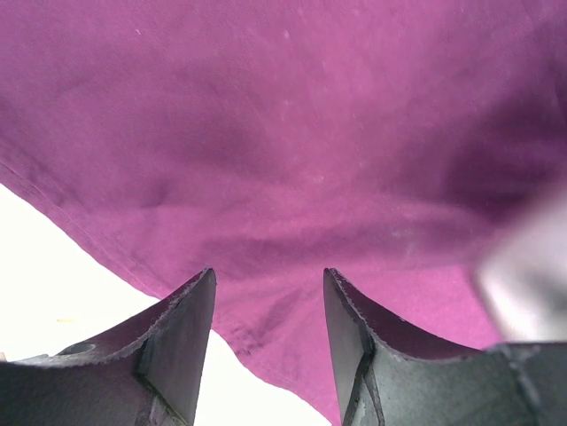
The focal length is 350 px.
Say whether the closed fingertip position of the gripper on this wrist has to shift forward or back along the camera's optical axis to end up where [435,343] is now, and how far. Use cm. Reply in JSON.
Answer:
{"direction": "back", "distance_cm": 7.6}

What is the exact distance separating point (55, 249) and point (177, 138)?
0.290 feet

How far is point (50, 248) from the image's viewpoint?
6.82 inches

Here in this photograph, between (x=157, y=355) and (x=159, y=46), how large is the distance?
11.4 cm

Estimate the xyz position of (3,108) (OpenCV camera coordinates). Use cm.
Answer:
(-11.2, -4.2, 13.4)

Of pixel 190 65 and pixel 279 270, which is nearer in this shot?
pixel 190 65

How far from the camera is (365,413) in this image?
0.249 ft

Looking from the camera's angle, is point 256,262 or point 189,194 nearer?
point 189,194

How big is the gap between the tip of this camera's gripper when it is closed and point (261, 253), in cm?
6.0

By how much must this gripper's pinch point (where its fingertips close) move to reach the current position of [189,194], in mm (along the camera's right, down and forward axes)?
(-42, -35, 26)

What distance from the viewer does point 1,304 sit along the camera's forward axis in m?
0.186

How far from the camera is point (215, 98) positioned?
0.492 ft

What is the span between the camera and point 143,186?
166 millimetres

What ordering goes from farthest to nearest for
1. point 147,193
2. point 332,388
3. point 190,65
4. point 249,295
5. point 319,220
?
1. point 332,388
2. point 249,295
3. point 319,220
4. point 147,193
5. point 190,65

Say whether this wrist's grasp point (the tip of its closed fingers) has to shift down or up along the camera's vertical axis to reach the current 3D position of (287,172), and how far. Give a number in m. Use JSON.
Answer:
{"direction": "up", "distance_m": 0.047}

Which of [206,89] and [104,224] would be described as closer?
[206,89]

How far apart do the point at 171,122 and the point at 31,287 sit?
0.122 m

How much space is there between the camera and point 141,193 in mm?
167

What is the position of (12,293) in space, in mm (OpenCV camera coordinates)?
(-149, 42, 183)

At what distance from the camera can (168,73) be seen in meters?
0.140

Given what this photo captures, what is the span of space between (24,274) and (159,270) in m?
0.067

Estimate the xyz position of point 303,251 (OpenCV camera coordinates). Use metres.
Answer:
(0.009, 0.022, 0.215)

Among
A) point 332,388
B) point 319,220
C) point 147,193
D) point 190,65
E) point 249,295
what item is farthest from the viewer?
point 332,388

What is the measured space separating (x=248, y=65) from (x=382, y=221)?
12.2cm

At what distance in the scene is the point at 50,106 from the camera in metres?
0.137

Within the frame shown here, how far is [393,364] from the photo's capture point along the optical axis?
0.057 metres

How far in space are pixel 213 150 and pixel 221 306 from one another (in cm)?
11.0
